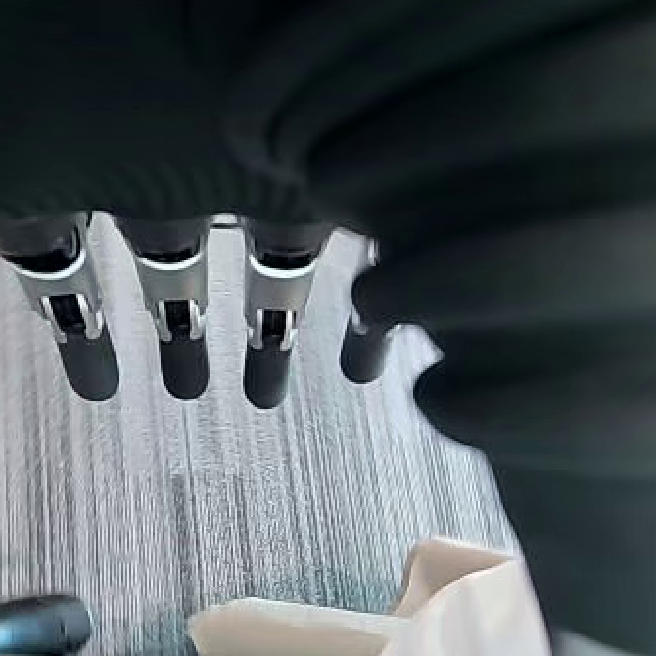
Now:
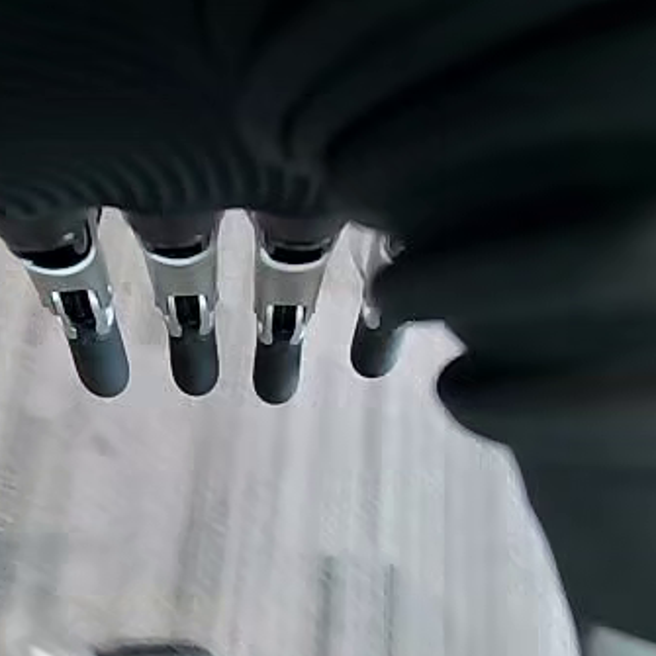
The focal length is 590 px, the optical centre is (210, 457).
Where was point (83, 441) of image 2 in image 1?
out of view
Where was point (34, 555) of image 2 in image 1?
out of view
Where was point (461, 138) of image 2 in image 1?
on the gripper
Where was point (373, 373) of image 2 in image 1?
on the gripper
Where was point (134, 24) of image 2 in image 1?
on the gripper
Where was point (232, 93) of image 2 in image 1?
on the gripper
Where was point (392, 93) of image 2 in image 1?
on the gripper
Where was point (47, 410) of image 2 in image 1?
out of view
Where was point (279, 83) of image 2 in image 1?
on the gripper
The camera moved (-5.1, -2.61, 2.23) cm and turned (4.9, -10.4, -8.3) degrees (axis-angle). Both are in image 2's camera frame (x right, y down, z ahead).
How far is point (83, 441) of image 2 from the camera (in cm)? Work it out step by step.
Same point in image 1: out of view, so can't triangulate
Depth by eye ≈ 57.2 cm
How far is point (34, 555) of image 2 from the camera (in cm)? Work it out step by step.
Same point in image 1: out of view, so can't triangulate
Depth by eye ≈ 53.7 cm
